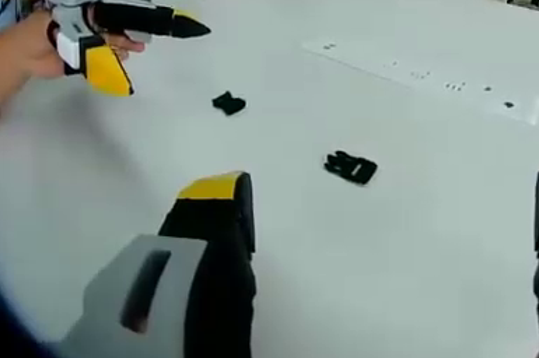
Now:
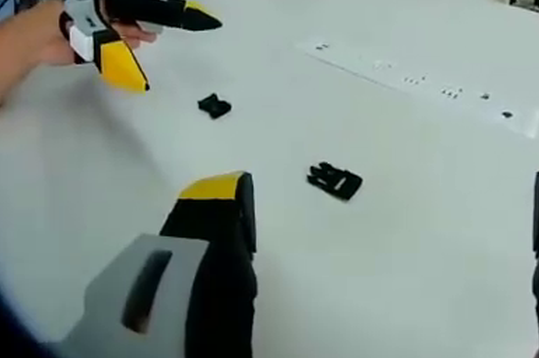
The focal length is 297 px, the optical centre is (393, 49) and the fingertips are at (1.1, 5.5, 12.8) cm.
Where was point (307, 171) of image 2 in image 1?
[324, 159]
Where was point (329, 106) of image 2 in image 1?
[339, 101]
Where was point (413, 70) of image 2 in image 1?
[418, 66]
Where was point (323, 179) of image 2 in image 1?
[340, 165]
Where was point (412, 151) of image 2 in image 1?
[421, 140]
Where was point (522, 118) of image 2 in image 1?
[524, 107]
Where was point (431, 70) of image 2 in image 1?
[435, 66]
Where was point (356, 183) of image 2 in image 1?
[370, 171]
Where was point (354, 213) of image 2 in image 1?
[356, 210]
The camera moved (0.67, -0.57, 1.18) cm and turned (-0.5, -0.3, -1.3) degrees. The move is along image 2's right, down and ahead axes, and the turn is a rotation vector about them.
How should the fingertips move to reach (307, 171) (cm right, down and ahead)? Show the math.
Match in image 1: (324, 159)
Lens distortion: too large to triangulate
Depth by eye ≈ 17.2 cm
Right of the camera ≈ -5.5 cm
Down from the camera ≈ 7.8 cm
From the fingertips = (right, down, depth) - fingertips = (-5.5, 7.8, 17.2) - (1.1, 5.5, 12.8) = (-6.6, 2.3, 4.4) cm
Would the fingertips close on that exact spot? no
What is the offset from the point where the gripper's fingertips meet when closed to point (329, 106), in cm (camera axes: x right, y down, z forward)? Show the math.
Match in image 1: (339, 101)
Lens distortion: small
Without the rotation = (339, 101) rotated by (0.5, 0.3, 1.3) degrees = (340, 97)
Disparity in x = 340 - 329 = 11 px
Pixels from centre = 340 - 393 = -53 px
Depth = (focal length × move right - pixels from centre × move ahead) / disparity = (297 × 0.67 - (-53) × 1.18) / 11 = (198.99 - (-62.54)) / 11 = 261.53 / 11 = 23.8 cm
Right of the camera ≈ -5.3 cm
Down from the camera ≈ 4.7 cm
From the fingertips = (right, down, depth) - fingertips = (-5.3, 4.7, 23.8) - (1.1, 5.5, 12.8) = (-6.4, -0.8, 11.0) cm
Would the fingertips close on that exact spot? no
